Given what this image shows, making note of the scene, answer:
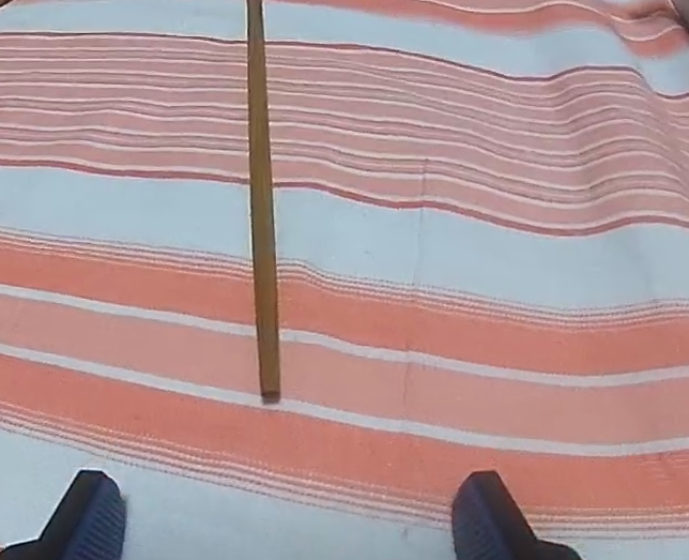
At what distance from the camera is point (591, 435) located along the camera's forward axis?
0.417 ft

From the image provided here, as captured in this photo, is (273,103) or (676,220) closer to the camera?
(676,220)

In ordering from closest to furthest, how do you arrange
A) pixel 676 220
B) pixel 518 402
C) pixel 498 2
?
pixel 518 402 < pixel 676 220 < pixel 498 2

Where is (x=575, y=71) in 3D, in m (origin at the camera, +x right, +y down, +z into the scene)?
(0.083, -0.074, 0.217)

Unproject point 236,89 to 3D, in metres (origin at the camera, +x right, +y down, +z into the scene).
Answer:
(-0.034, -0.062, 0.205)

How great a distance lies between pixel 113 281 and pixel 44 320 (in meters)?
0.020

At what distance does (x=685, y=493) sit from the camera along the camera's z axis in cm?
11.5

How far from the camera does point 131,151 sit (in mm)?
184

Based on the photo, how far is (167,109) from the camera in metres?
0.197

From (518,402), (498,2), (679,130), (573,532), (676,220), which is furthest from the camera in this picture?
(498,2)

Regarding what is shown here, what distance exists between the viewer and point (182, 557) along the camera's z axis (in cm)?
11.0

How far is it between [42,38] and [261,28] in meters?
0.089

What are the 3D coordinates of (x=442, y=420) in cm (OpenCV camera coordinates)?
(2.0, 2.8, 13.1)

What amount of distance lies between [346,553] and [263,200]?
0.094 metres

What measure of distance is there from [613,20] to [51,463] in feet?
0.842

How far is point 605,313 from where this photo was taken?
14.7 centimetres

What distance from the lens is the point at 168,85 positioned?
0.679 feet

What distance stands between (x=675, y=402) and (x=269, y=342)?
91 millimetres

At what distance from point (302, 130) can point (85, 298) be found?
0.081m

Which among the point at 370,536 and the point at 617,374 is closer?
the point at 370,536

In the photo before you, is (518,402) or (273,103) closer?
(518,402)

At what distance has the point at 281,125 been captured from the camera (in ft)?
0.632

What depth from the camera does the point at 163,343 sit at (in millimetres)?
141
